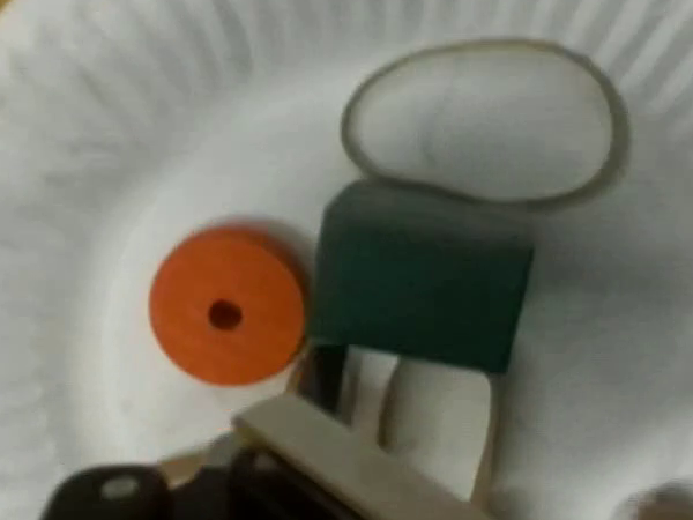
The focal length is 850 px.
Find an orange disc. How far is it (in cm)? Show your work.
Pixel: (228, 282)
Edges: (226, 228), (226, 385)
Size in the image = 385 − 228 = 157 px
Real size ≈ 3.7 cm
Depth = focal length × real size / size in the image = 850 × 3.7 / 157 = 20.0 cm
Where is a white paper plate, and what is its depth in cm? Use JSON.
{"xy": [131, 126], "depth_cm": 19.1}
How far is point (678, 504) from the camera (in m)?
0.20
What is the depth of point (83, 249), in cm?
19.9
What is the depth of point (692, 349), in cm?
19.4
